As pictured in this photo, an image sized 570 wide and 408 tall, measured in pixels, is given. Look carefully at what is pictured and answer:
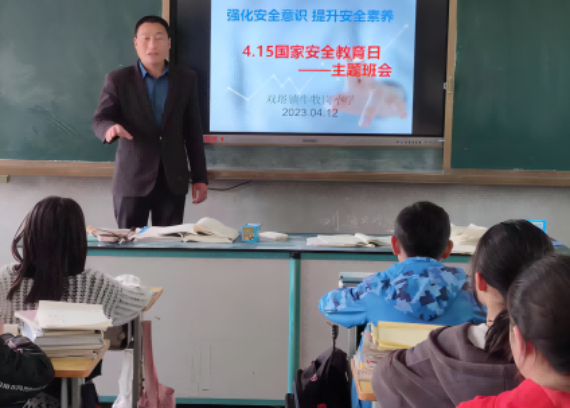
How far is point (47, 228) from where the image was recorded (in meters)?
1.94

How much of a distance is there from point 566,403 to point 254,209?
3295 millimetres

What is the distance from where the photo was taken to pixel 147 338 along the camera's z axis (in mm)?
2508

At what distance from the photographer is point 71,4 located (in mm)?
3985

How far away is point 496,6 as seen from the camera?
4003 millimetres

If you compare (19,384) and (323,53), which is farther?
(323,53)

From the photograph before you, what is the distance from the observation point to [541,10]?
4.01 metres

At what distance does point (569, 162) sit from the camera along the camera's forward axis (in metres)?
4.12

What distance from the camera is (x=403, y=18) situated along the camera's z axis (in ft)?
13.2

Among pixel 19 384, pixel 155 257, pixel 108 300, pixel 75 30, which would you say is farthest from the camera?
pixel 75 30

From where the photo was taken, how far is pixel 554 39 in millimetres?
4035

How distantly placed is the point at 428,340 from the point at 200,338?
170 centimetres

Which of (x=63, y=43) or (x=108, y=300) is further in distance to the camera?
(x=63, y=43)

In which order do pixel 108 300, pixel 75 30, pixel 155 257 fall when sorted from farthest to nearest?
pixel 75 30 → pixel 155 257 → pixel 108 300

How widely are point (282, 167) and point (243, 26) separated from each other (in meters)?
0.77

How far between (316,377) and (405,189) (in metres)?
2.13

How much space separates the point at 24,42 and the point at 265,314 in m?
2.03

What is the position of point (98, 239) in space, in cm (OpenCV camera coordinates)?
(-74, 14, 306)

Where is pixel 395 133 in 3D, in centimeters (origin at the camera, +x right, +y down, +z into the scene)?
(58, -37, 411)

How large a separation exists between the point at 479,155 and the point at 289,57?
112 cm

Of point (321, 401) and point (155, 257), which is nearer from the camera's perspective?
point (321, 401)

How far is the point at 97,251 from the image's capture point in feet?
9.79

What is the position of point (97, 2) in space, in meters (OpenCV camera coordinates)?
(-0.99, -1.06, 3.99)
